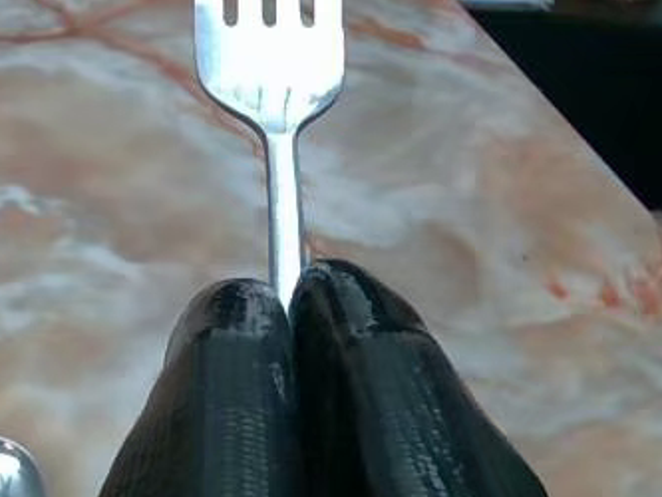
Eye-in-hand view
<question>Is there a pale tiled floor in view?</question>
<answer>no</answer>
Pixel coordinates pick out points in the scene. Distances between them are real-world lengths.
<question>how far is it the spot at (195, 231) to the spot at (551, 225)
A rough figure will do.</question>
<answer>17cm</answer>
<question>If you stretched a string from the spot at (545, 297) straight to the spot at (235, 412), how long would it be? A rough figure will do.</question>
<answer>30cm</answer>
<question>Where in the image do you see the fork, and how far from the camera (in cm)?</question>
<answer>(271, 72), 13cm</answer>
